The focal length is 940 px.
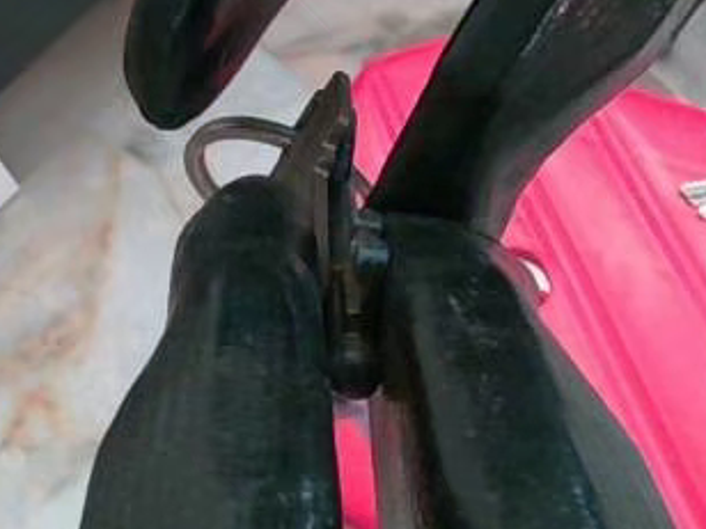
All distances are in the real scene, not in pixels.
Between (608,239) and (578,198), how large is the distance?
0.080 ft

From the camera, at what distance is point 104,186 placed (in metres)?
1.03

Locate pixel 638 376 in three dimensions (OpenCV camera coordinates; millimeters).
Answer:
(113, 44, 388)

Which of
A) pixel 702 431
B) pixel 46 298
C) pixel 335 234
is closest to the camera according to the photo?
pixel 335 234

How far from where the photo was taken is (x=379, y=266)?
0.294 feet

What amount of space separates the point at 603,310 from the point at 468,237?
32.6 centimetres

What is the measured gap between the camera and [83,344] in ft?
3.06

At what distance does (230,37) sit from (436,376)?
57 mm

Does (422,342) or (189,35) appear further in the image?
(189,35)

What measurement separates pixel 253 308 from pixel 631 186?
1.262 feet

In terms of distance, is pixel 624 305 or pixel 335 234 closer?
pixel 335 234

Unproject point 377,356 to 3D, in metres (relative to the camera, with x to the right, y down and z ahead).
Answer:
(0.002, 0.008, 0.084)

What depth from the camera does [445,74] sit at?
0.10 m

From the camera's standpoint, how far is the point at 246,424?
0.202 ft

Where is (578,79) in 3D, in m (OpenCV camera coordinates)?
(0.023, -0.020, 0.098)

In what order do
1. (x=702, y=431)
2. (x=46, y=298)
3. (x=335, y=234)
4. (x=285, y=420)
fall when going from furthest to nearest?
(x=46, y=298) → (x=702, y=431) → (x=335, y=234) → (x=285, y=420)

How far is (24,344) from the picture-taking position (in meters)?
0.94

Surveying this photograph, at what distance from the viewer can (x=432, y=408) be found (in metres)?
0.07

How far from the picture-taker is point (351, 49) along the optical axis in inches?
42.71

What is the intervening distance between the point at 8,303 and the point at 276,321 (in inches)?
38.00

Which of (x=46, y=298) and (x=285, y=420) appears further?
(x=46, y=298)

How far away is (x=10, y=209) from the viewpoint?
1.03 meters

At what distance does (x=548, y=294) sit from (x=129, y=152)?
0.74 metres
